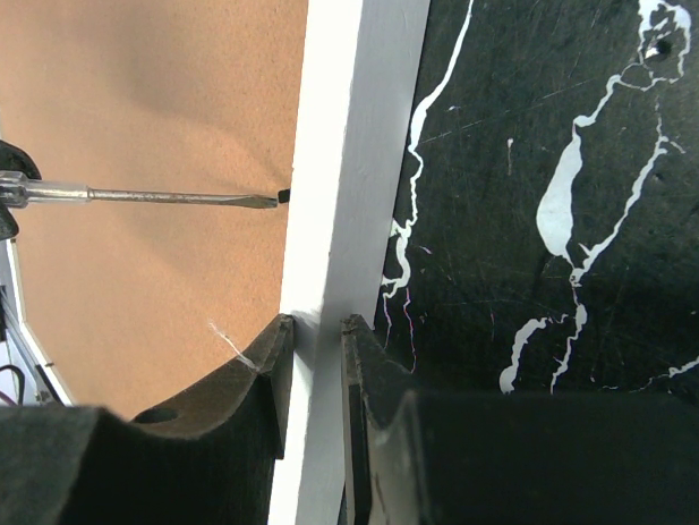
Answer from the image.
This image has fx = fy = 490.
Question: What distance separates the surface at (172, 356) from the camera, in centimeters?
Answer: Roughly 24.8cm from the viewpoint.

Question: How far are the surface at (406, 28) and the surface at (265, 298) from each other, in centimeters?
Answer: Roughly 10.1cm.

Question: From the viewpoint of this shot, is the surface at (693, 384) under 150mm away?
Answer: Yes

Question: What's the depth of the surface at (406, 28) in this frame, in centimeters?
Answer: Close to 12.3cm.

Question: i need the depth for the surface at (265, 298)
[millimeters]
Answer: Maybe 179mm.

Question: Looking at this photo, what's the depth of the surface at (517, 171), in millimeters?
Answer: Roughly 117mm from the viewpoint.

